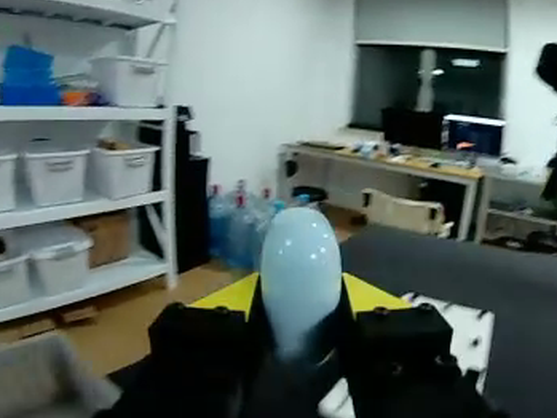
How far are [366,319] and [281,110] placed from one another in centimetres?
287.1

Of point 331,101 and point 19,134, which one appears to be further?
point 331,101

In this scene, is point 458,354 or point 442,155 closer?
point 458,354

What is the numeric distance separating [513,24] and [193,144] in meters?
2.81

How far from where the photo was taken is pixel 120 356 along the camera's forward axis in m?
1.24

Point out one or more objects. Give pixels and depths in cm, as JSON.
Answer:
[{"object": "case", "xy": [300, 268], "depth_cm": 9.0}]

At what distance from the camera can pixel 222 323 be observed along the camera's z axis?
0.08 metres

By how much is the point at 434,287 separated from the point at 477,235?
6.935ft

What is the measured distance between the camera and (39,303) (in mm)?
1193

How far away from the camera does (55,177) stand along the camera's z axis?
1.17m

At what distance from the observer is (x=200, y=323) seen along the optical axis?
3.07 inches

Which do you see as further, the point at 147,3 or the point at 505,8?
the point at 505,8

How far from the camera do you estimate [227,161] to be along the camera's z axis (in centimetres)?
246.2

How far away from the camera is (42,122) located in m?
1.41

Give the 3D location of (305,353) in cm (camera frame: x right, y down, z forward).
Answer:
(0.7, 4.2, 9.0)

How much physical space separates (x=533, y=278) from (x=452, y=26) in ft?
9.13

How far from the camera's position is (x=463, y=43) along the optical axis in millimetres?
2405

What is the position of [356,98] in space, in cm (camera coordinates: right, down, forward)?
(79.6, -111.6, 321.6)
